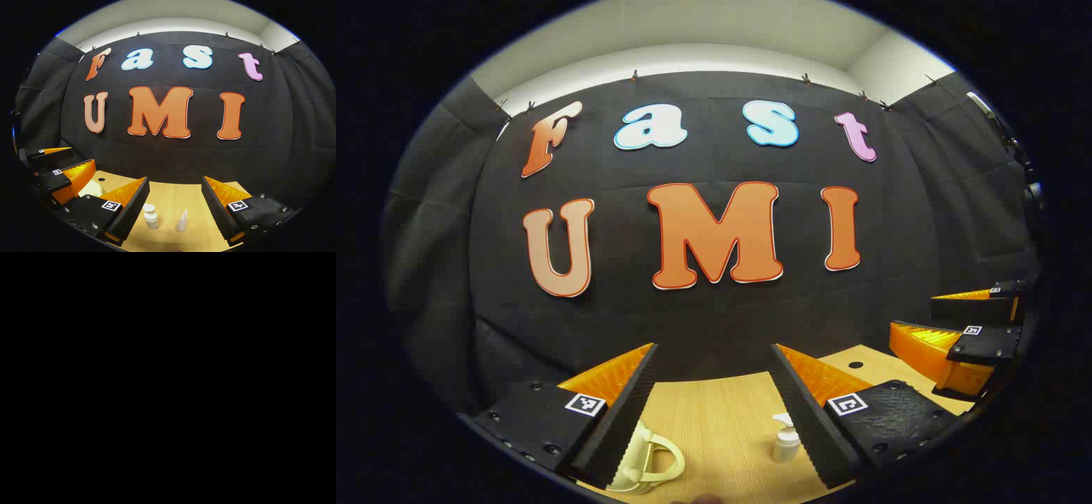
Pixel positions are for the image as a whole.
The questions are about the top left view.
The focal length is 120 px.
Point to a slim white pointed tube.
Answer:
(182,221)

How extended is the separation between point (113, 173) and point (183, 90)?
83.3cm

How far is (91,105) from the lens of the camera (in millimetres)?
669

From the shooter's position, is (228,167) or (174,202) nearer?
(174,202)

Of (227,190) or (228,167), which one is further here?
(228,167)

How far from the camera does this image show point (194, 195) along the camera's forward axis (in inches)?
20.61

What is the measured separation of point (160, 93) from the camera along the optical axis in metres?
0.61

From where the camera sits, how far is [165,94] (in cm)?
60.3

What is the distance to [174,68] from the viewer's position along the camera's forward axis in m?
0.59

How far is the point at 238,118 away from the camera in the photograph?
0.56 meters

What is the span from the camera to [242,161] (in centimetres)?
58.2

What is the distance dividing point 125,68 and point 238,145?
0.93 metres

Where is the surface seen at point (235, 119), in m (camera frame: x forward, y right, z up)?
(0.566, 0.393, 0.046)

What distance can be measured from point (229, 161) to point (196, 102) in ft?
1.50

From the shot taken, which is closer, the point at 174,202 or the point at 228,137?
the point at 174,202

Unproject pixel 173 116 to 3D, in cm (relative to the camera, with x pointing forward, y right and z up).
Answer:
(60.2, 2.9, 5.5)

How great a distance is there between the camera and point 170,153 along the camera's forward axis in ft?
2.08

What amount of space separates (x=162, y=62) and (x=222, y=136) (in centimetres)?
62.5

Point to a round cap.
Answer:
[151, 217]
